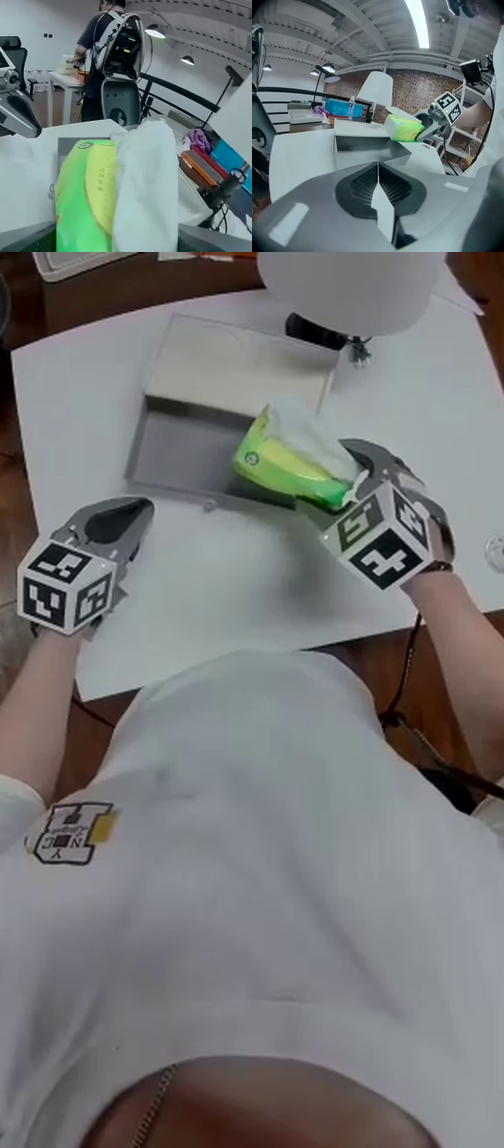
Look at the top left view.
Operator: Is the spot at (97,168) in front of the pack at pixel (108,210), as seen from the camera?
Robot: No
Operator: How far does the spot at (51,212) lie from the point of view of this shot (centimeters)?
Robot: 17.5
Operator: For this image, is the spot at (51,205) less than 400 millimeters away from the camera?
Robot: Yes
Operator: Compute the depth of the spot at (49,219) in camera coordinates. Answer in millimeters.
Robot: 162
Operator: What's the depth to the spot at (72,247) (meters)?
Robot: 0.048
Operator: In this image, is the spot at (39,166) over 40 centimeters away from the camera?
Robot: No
